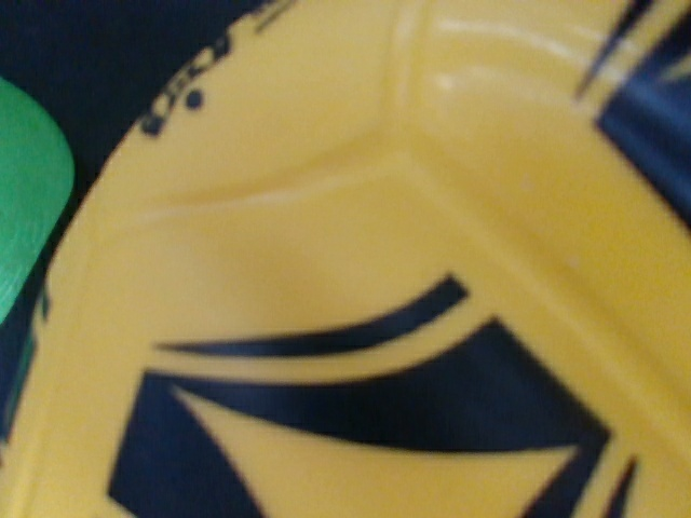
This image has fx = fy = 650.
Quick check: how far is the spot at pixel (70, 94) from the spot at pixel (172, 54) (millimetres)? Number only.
44
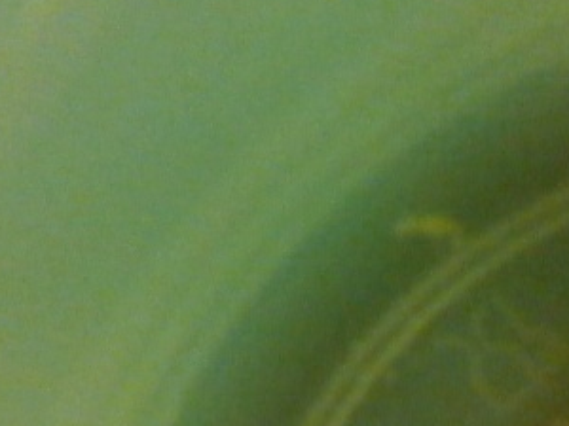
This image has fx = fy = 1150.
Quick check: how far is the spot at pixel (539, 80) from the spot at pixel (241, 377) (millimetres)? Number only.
26
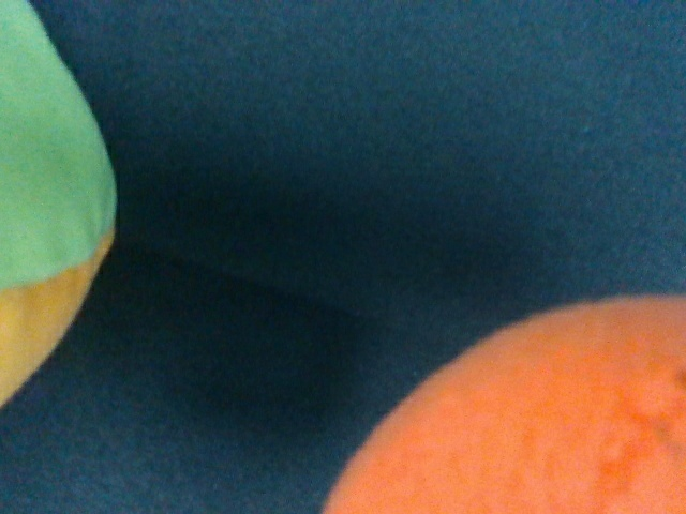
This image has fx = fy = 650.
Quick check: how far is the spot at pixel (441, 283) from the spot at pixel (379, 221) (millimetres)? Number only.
22
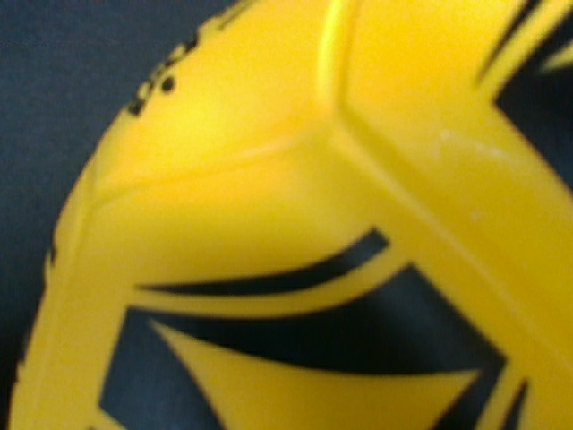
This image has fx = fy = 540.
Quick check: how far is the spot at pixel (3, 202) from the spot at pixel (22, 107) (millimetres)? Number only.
39
